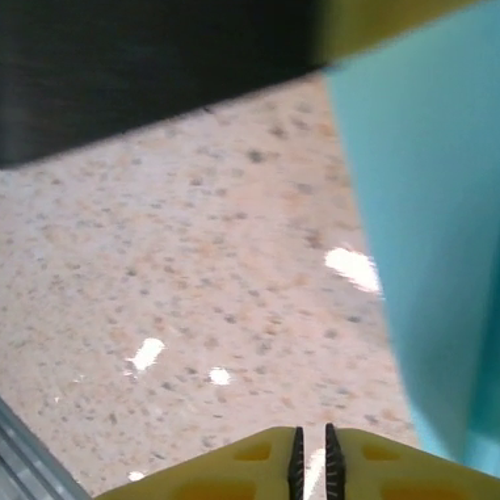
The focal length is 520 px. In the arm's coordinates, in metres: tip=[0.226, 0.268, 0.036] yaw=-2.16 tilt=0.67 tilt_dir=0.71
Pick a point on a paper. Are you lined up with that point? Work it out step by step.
Paper: pixel (463, 230)
Going straight down, the gripper lands at: (390, 387)
Error right in the picture ≈ 0.014 m
Error up in the picture ≈ 0.038 m
Picture right, in the arm's axes = (cos(yaw), sin(yaw)) = (cos(-2.16), sin(-2.16)) = (-0.556, -0.831)
Picture up, in the arm's axes = (-sin(yaw), cos(yaw)) = (0.831, -0.556)
Move = error right · picture right + error up · picture up = 0.014 · (-0.556, -0.831) + 0.038 · (0.831, -0.556) = (0.024, -0.033) m
Goal = tip + move = (0.226, 0.268) + (0.024, -0.033) = (0.250, 0.235) m
Length of the move = √(0.024² + (-0.033)²) = 0.041 m
Lined up (within 0.02 m)? 0.041 ≥ 0.02, so no
